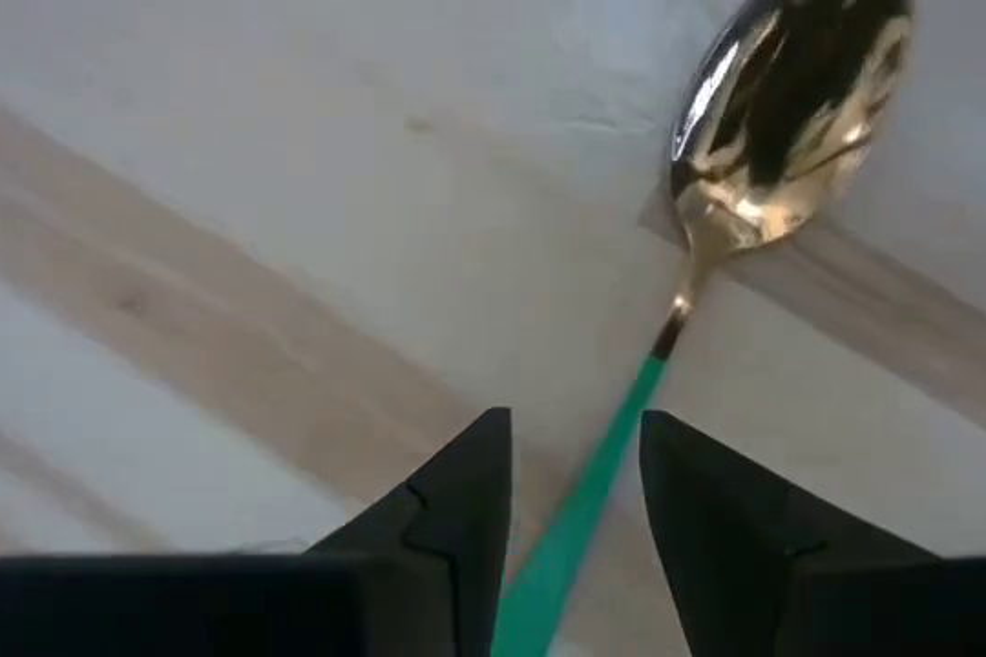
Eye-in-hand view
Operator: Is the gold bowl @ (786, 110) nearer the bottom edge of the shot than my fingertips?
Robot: No.
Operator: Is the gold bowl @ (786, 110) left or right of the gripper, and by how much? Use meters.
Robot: For the gold bowl @ (786, 110): 0.039 m right.
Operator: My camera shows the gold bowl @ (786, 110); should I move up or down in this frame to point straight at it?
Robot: Needs to go up.
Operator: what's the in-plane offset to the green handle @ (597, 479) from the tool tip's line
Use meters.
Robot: Adjust 0.006 m right and 0.020 m down.
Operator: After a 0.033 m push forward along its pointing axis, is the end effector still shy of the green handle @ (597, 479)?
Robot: no
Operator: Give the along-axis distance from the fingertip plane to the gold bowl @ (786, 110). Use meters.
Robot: 0.023 m ahead.
